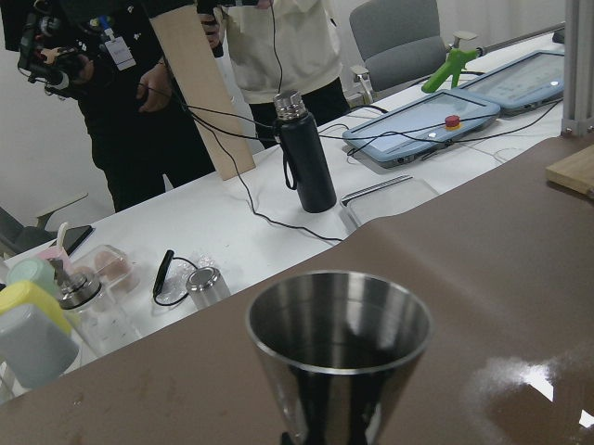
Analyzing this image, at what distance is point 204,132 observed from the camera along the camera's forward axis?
1028 millimetres

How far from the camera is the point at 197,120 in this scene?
1013mm

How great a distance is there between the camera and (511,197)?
0.525m

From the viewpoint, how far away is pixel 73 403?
441 mm

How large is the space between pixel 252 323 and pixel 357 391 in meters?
0.052

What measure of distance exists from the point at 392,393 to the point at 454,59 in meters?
1.069

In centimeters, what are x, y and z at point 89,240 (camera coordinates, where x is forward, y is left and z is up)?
(102.1, 49.2, -3.7)

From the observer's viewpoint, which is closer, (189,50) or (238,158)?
(189,50)

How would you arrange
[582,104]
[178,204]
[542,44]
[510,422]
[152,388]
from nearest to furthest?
[510,422] < [152,388] < [582,104] < [178,204] < [542,44]

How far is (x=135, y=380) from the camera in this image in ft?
1.459

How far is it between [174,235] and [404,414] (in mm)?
695

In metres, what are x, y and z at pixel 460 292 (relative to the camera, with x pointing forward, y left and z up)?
(0.422, -0.159, -0.066)

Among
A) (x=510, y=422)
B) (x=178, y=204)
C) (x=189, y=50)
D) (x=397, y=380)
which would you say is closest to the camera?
(x=397, y=380)

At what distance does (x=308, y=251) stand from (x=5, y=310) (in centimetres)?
43.5

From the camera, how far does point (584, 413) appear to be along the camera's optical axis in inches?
11.70

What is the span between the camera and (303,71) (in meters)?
1.383

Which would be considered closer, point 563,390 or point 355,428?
point 355,428

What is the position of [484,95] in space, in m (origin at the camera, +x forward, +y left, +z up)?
(1.009, -0.438, 0.305)

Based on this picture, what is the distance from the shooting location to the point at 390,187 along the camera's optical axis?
2.488 ft

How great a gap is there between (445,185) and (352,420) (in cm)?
68.5

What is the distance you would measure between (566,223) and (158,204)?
897 millimetres

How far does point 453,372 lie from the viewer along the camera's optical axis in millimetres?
352
